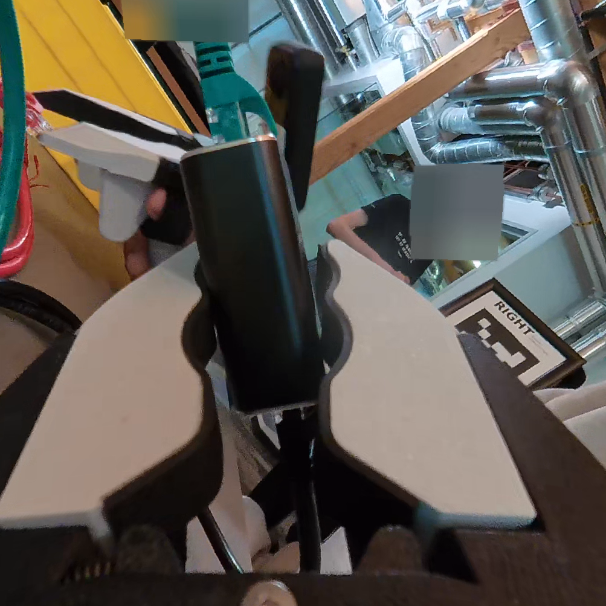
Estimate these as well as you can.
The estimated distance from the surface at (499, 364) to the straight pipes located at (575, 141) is 118.8 inches.
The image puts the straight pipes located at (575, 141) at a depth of 103.1 inches.
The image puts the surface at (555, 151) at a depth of 110.7 inches.
